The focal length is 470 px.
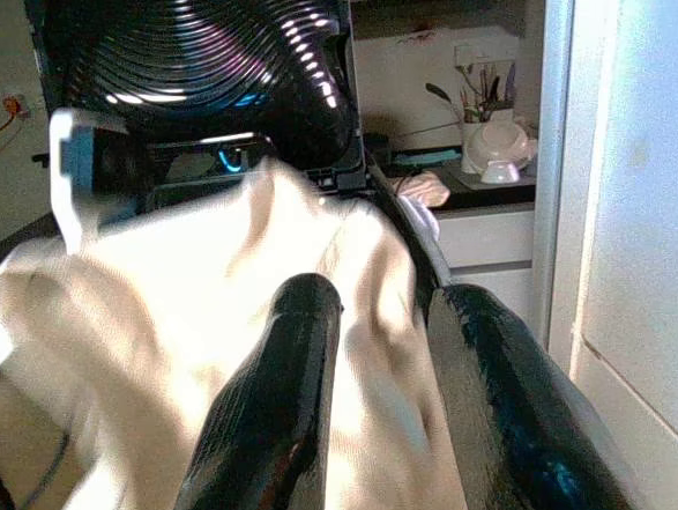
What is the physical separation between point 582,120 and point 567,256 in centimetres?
9.5

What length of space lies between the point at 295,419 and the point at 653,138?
0.266 meters

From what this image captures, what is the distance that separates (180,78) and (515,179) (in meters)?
0.744

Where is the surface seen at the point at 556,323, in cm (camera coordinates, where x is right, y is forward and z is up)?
(17.0, 36.3, -5.3)

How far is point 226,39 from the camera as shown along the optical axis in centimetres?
68.6

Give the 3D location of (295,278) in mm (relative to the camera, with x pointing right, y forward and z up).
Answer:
(-9, 97, -5)

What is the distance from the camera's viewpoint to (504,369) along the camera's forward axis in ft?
0.225

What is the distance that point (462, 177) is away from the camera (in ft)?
3.744

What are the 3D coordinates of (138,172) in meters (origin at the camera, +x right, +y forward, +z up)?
(-0.115, 0.268, 0.047)

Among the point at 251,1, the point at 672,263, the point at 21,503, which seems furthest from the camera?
the point at 251,1

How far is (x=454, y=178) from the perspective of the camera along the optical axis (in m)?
1.146

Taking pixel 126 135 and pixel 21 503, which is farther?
pixel 21 503

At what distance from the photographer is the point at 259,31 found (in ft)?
2.242

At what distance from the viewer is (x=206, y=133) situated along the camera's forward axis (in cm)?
73.2

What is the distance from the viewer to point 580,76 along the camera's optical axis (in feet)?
0.965

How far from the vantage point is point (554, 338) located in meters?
0.368

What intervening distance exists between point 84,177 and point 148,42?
0.552 meters

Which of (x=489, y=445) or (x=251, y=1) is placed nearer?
(x=489, y=445)

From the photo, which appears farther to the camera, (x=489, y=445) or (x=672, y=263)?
(x=672, y=263)

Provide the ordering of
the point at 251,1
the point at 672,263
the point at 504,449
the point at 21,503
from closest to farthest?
the point at 504,449 → the point at 672,263 → the point at 21,503 → the point at 251,1

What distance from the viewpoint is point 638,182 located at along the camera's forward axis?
261mm

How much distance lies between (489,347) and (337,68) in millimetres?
716

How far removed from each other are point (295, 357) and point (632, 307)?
0.277 m
